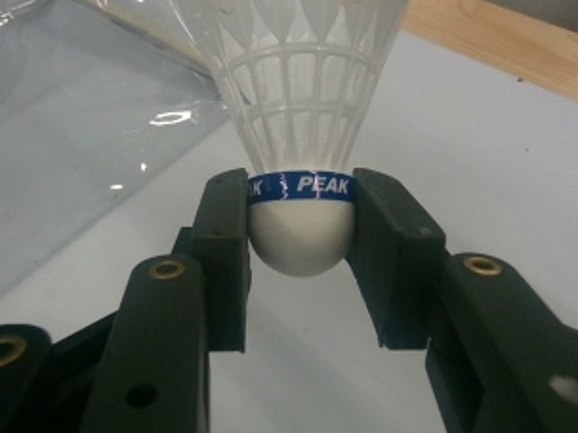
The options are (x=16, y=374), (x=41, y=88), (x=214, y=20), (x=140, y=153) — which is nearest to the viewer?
(x=16, y=374)

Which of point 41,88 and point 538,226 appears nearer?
point 538,226

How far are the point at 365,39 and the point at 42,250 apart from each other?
0.573ft

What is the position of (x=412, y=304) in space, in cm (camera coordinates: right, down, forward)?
(2.4, 1.7, 8.1)

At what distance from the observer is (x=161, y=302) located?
0.209 ft

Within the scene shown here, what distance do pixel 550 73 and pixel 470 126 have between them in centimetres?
10.6

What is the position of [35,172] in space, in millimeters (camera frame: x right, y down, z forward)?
(-137, -24, 216)

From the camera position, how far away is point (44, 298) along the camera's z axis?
17.9 centimetres

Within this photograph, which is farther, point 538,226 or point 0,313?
point 538,226

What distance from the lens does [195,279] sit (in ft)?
0.228

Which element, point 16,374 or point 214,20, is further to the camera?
point 214,20

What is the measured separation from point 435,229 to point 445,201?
137 millimetres

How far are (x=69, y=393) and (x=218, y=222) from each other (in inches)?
1.49

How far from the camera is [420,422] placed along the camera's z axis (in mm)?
156

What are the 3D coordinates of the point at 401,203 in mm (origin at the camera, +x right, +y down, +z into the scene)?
(24, -3, 90)

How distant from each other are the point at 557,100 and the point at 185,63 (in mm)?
223

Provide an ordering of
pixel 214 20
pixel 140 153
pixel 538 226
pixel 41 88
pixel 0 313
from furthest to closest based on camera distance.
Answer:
pixel 41 88 → pixel 140 153 → pixel 538 226 → pixel 0 313 → pixel 214 20

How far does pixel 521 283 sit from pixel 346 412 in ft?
0.354

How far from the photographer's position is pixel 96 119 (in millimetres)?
237

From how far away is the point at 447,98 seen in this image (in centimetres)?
24.5

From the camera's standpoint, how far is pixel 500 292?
0.068 metres

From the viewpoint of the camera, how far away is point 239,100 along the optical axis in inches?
3.90

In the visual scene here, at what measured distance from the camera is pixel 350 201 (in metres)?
0.100
